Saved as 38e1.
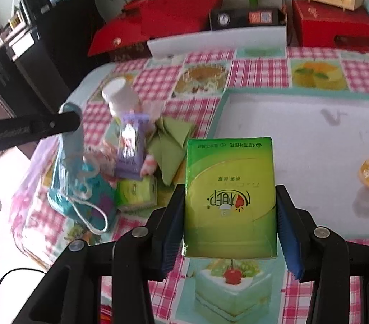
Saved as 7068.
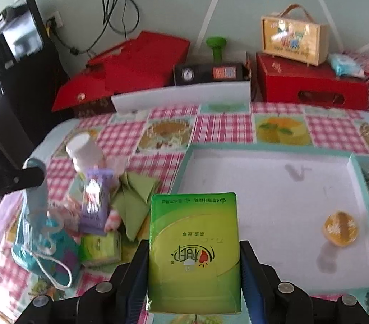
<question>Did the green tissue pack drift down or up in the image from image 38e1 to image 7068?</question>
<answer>down</answer>
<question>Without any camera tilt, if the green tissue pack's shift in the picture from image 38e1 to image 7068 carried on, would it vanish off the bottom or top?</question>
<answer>bottom</answer>
